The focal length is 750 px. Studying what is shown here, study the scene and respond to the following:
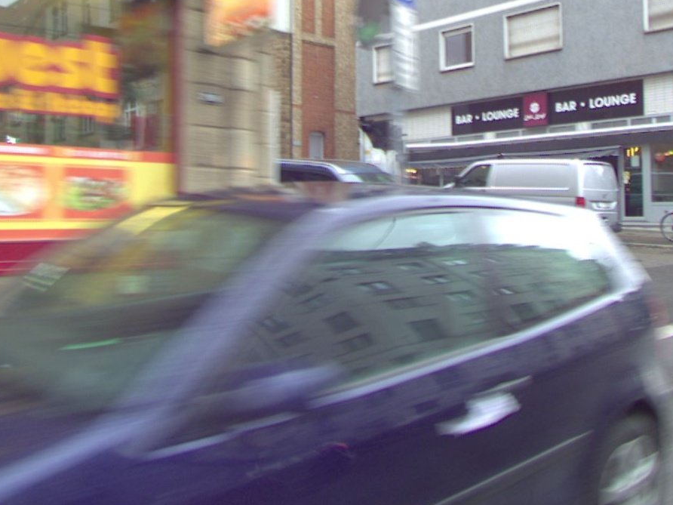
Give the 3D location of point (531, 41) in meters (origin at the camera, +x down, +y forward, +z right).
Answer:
(-6.45, 23.64, 6.18)

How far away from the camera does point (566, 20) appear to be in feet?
74.0

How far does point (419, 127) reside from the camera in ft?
89.8

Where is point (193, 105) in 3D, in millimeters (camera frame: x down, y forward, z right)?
(-1349, 7004, -1370)

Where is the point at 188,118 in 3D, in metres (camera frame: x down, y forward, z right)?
(-1.23, 7.04, -1.43)

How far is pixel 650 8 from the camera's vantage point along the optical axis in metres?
20.8

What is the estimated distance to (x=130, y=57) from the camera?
7.16 meters

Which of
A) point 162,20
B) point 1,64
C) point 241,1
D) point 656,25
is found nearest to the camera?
point 1,64

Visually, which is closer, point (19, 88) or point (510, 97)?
point (19, 88)

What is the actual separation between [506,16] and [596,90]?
3.96 m

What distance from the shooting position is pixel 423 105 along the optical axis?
27.1 metres

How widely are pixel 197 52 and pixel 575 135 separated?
57.8 ft

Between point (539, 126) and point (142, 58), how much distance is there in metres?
18.6

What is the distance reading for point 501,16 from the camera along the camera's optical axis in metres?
24.3

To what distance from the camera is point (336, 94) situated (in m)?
35.0

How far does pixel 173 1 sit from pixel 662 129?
17.0m

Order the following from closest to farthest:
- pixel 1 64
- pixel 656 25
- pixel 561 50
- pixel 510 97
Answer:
pixel 1 64, pixel 656 25, pixel 561 50, pixel 510 97

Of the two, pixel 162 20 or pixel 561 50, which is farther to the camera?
pixel 561 50

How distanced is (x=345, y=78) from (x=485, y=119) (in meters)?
11.8

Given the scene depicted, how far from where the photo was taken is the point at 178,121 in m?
7.09

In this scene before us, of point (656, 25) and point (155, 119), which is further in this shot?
point (656, 25)

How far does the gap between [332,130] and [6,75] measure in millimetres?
29381

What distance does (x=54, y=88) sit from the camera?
6.29 metres
